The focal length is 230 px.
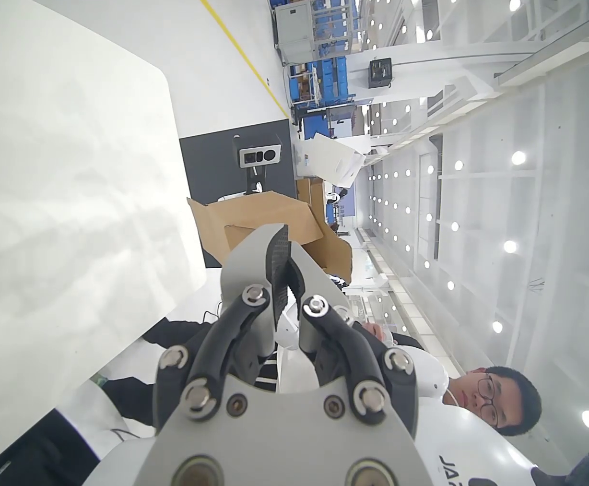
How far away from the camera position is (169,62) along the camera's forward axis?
153.8 centimetres

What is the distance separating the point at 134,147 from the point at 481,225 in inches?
222.09

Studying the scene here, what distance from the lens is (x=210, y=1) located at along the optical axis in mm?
2099

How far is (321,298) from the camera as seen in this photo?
0.089m

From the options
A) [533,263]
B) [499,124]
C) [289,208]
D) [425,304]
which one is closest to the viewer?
[289,208]

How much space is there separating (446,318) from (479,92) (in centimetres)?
461.8

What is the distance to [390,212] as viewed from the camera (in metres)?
7.622

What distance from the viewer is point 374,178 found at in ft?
25.042

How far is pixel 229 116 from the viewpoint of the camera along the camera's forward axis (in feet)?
8.205

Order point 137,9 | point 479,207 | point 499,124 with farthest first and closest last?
point 479,207, point 499,124, point 137,9

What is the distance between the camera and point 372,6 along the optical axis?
5.125 meters

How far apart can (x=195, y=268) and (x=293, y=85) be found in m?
6.546

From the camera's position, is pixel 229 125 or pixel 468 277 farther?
pixel 468 277

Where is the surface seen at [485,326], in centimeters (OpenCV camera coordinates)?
(366.1, 160.8, 429.8)

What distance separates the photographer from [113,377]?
3.382ft

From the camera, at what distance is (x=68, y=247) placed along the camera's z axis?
0.333 metres

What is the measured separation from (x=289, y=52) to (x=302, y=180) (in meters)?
5.218

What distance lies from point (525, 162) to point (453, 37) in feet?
9.600

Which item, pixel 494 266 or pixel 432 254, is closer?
pixel 494 266

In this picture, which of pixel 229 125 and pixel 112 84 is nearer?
pixel 112 84

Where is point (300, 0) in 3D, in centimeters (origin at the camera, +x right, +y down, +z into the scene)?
(12.1, -503.7, 449.2)

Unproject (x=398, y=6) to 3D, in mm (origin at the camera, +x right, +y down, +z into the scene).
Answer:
(2392, -5404, 4915)

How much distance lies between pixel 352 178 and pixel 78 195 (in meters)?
1.285
